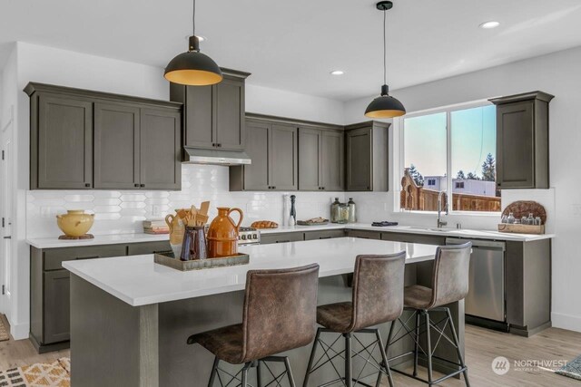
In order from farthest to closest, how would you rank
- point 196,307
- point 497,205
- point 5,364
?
point 497,205 → point 5,364 → point 196,307

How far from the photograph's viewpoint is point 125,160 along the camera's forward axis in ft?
14.5

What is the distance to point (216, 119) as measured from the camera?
5016mm

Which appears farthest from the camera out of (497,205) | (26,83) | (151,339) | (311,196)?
(311,196)

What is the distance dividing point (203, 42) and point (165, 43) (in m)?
0.37

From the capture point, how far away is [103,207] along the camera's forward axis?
4559 millimetres

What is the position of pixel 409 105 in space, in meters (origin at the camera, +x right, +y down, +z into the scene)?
(1.61, -1.19, 5.93)

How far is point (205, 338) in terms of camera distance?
6.68 ft

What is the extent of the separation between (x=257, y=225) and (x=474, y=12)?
11.0 feet

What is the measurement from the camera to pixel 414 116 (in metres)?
6.00

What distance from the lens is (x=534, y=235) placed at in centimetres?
436

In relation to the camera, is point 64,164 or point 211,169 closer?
point 64,164

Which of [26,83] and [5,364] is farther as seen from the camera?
[26,83]

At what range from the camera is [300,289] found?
6.51 feet

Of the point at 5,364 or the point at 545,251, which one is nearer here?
the point at 5,364

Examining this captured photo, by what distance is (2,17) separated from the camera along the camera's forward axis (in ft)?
11.7

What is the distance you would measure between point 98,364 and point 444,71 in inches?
182

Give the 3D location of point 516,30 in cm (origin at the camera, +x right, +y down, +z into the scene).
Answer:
(200, -144, 388)

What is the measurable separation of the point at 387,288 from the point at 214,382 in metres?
1.04

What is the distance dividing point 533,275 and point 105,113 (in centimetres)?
446

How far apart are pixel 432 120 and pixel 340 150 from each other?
1.36 metres

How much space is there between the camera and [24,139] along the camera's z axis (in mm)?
4152

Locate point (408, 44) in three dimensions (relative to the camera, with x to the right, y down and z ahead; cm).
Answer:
(114, -143, 423)
